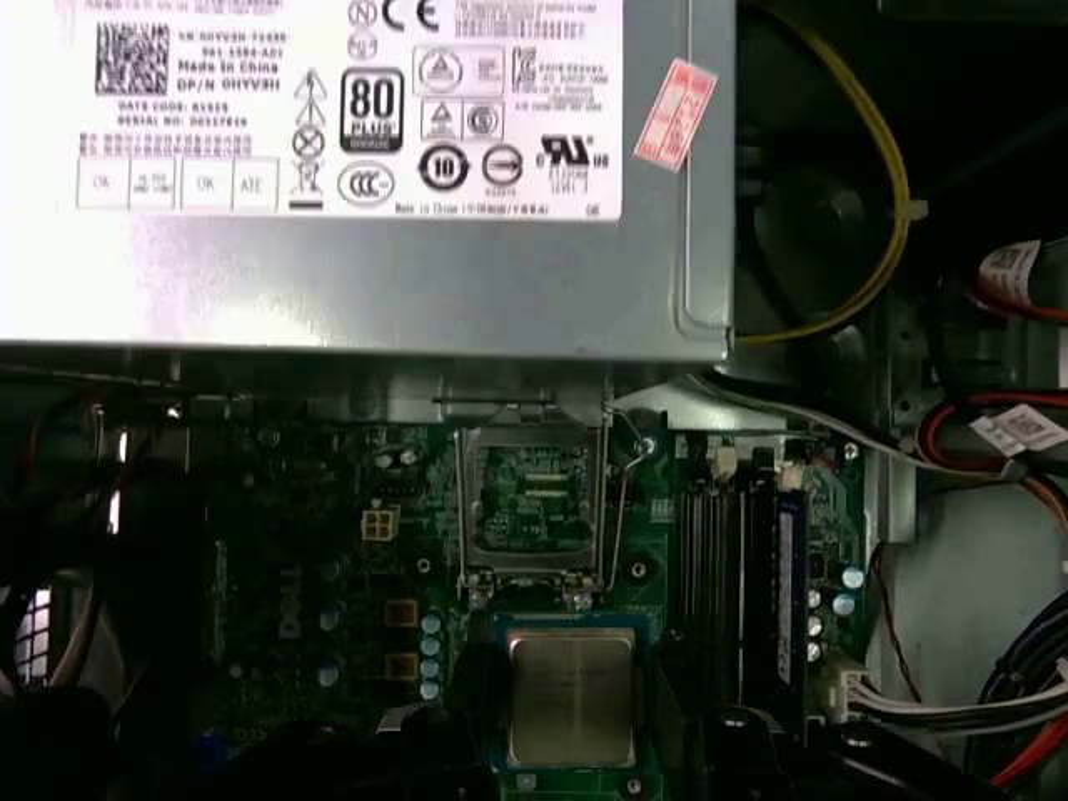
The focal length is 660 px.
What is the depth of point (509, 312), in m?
0.092
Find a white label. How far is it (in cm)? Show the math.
Position in the image: (443, 109)
Edges: (69, 110), (621, 110)
Span in pixels = 621 − 69 = 552 px
Physical span ≈ 7.7 cm
Distance = focal length × physical span / span in pixels = 660 × 7.7 / 552 = 9.2 cm
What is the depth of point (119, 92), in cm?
9.2
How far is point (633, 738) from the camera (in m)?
0.150
